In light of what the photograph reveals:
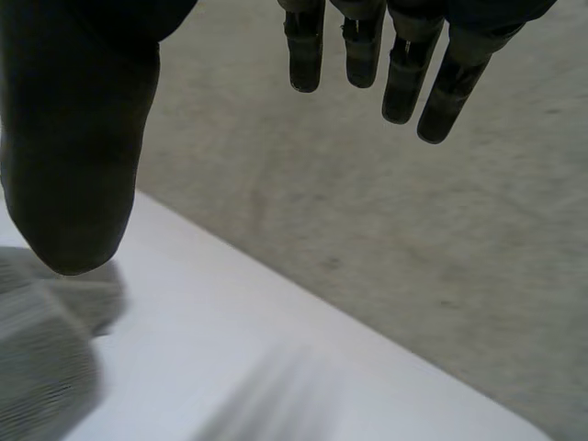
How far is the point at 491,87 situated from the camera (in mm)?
557

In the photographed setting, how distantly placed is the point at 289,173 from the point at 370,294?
0.267m

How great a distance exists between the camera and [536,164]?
54.7 centimetres

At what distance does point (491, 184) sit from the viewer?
22.41 inches

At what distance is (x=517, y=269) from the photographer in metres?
0.570

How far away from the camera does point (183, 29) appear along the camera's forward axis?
2.374 feet

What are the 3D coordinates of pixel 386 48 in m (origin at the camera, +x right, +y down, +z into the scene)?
(0.160, -0.284, 0.603)

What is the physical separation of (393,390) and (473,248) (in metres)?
0.258

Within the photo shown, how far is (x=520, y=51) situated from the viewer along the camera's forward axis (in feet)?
1.769

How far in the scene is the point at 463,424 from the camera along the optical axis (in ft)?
1.701

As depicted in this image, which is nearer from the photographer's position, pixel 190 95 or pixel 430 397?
pixel 430 397

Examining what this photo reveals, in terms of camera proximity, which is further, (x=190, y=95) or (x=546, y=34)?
(x=190, y=95)

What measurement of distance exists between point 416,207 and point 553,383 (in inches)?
13.82

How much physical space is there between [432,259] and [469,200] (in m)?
0.114

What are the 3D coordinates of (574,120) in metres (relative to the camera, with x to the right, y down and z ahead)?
(0.416, -0.142, 0.525)

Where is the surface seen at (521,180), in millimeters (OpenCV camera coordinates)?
(357, -57, 555)

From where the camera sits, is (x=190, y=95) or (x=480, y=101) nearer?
(x=480, y=101)

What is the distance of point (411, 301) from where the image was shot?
0.630 m

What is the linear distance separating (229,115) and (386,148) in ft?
1.015

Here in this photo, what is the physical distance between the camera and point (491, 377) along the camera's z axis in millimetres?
600

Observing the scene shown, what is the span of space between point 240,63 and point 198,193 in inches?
10.56
